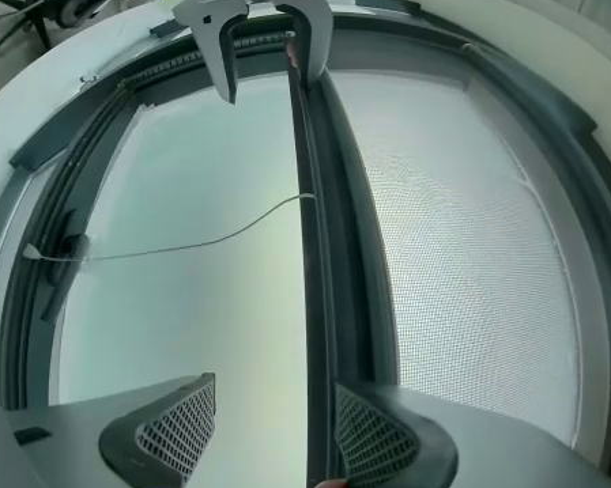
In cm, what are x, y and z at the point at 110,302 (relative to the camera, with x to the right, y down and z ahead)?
(-22.9, 6.3, 17.1)

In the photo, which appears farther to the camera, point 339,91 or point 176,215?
point 339,91

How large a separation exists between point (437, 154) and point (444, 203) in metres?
0.09

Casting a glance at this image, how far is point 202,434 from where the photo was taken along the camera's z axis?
68 millimetres

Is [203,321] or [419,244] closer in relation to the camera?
[203,321]

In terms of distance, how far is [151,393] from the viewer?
56mm

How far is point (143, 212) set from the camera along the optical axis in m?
0.23

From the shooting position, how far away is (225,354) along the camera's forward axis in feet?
0.52

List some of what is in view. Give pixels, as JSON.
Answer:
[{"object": "bar", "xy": [310, 269]}]

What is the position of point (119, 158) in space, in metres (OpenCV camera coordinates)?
(-0.344, -0.182, 0.290)

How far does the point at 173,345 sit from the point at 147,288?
0.07m

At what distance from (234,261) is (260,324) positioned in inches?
2.68

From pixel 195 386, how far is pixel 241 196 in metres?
0.20

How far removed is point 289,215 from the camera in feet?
0.72

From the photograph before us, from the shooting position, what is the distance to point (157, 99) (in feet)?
1.17

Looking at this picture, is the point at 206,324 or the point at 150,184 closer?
the point at 206,324

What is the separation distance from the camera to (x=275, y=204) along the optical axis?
22.6 cm

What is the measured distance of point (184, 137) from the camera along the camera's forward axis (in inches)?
11.47
